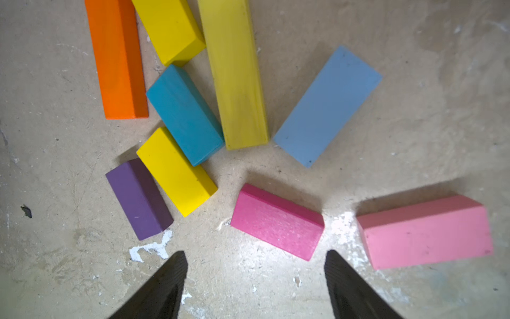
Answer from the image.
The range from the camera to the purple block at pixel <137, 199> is 146 mm.
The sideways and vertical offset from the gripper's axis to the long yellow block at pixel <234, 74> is 13 mm to the left and 81 mm up.
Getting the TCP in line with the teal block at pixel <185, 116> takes 48 mm to the left and 57 mm up.
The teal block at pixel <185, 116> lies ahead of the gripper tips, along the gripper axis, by 59 mm.
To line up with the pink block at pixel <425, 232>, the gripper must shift right.
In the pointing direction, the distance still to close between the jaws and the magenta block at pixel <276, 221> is 29 mm.
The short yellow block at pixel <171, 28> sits 140 mm from the gripper's fingertips.
